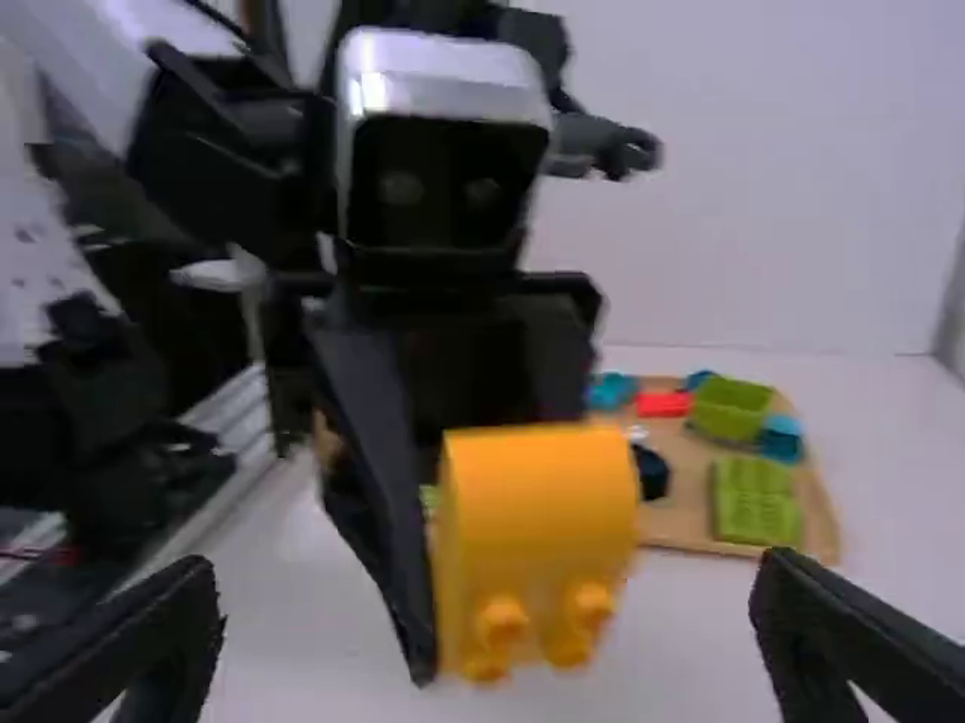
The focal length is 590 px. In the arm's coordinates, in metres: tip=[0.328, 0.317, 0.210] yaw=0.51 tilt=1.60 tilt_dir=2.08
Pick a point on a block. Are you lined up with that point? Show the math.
Block: at (539, 521)
Where the gripper would land, going straight down: (488, 584)
Error right in the picture ~ 0.009 m
Error up in the picture ~ 0.003 m
Picture right, in the arm's axes = (cos(yaw), sin(yaw)) = (cos(0.51), sin(0.51)) = (0.873, 0.488)
Picture up, in the arm's axes = (-sin(yaw), cos(yaw)) = (-0.488, 0.873)
Move = error right * picture right + error up * picture up = 0.009 * (0.873, 0.488) + 0.003 * (-0.488, 0.873) = (0.006, 0.007) m
Target = tip + move = (0.328, 0.317) + (0.006, 0.007) = (0.334, 0.324) m
Distance to move = sqrt(0.006**2 + 0.007**2) = 0.009 m
Lined up (within 0.02 m)? 0.009 < 0.02, so yes
